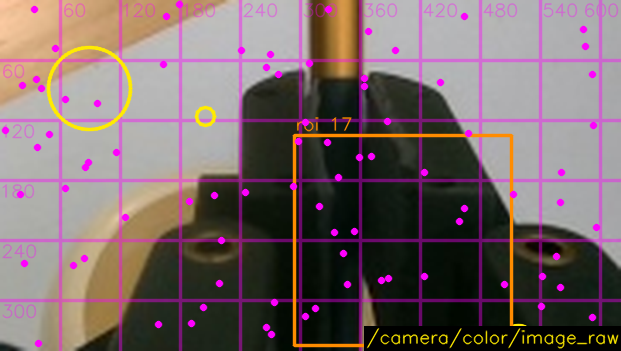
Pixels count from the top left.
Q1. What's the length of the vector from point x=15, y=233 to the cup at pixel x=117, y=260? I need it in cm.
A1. 11.9

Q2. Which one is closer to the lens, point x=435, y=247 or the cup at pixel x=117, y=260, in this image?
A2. point x=435, y=247

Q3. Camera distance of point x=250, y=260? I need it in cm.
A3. 7.7

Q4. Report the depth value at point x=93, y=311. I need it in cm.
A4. 19.7

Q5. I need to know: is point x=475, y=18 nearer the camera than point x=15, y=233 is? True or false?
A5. false

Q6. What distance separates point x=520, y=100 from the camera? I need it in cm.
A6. 38.3

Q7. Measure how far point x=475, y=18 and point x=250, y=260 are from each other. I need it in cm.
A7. 36.1

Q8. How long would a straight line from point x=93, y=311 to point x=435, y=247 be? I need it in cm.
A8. 13.5

